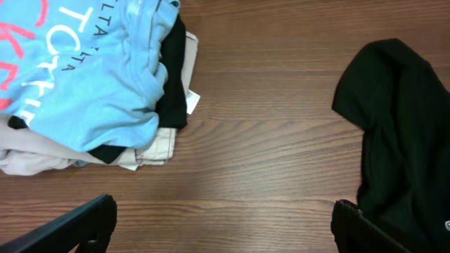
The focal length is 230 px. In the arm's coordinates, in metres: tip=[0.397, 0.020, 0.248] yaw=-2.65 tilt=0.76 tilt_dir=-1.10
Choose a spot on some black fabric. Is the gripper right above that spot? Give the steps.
Black fabric: at (392, 97)
Where the gripper would land: (220, 200)
Error right in the picture ≈ 0.288 m
Error up in the picture ≈ 0.168 m
Picture right, in the arm's axes = (cos(yaw), sin(yaw)) = (cos(-2.65), sin(-2.65)) = (-0.882, -0.472)
Picture up, in the arm's axes = (-sin(yaw), cos(yaw)) = (0.472, -0.882)
Move = error right × picture right + error up × picture up = 0.288 × (-0.882, -0.472) + 0.168 × (0.472, -0.882) = (-0.175, -0.284) m
Goal = tip + move = (0.397, 0.020) + (-0.175, -0.284) = (0.222, -0.264) m
Length of the move = √((-0.175)² + (-0.284)²) = 0.334 m
Lined up (within 0.02 m)? 0.334 ≥ 0.02, so no
